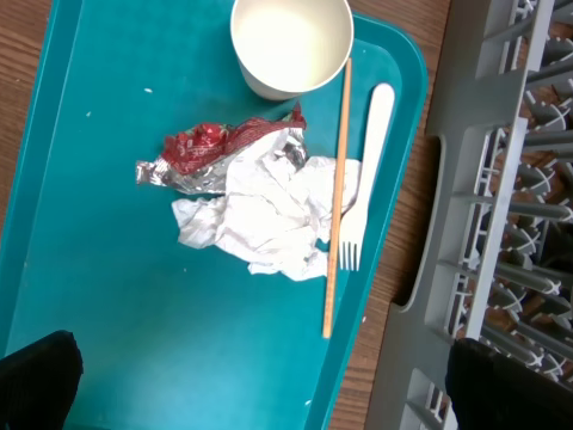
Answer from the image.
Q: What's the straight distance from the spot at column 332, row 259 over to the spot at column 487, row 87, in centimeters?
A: 17.4
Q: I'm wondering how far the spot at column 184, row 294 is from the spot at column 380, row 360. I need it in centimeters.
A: 18.9
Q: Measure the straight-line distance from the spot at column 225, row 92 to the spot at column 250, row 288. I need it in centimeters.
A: 16.6
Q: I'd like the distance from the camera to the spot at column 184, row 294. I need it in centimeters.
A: 32.8
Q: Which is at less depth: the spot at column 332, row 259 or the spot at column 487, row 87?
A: spot at column 487, row 87
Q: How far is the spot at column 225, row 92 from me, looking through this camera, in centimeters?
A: 31.4
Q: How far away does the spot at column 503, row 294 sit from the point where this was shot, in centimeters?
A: 35.1
